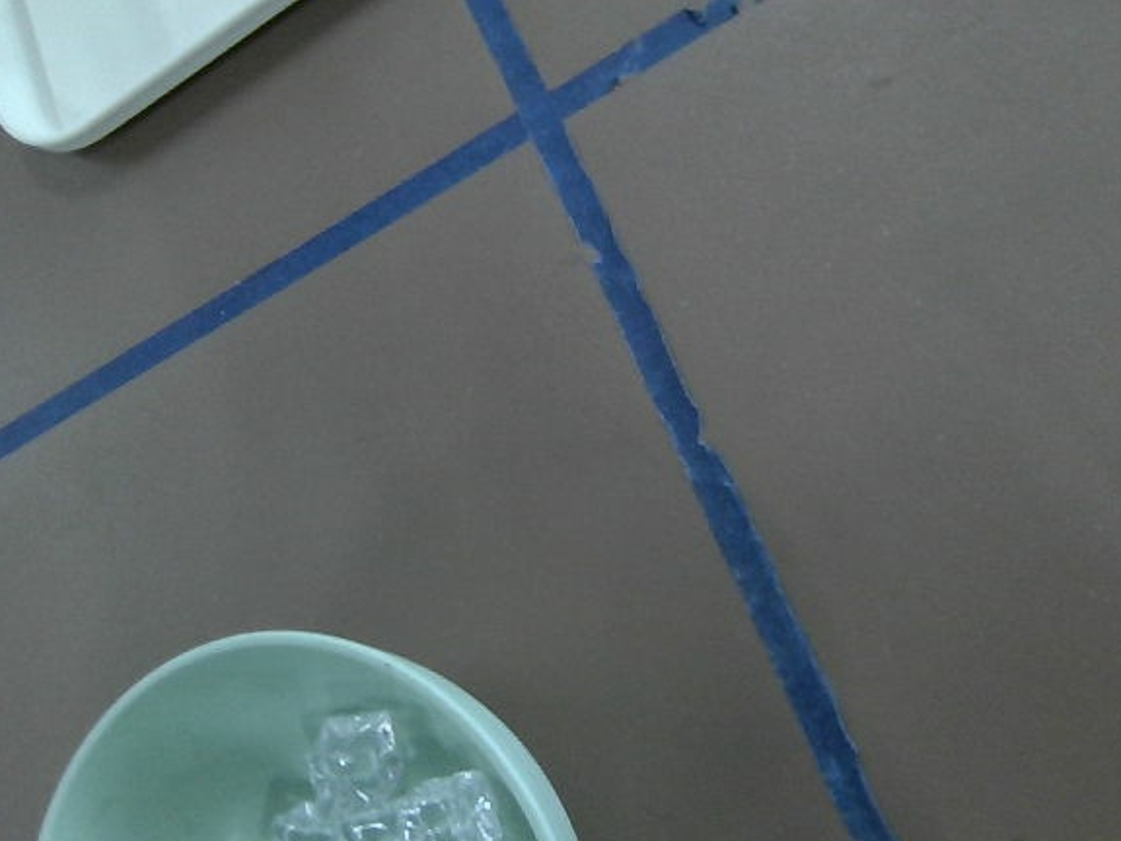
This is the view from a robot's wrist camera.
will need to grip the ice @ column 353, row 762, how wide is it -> That'd be about 0.9 inches.
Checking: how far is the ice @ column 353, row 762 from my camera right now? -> Somewhere near 9.2 inches.
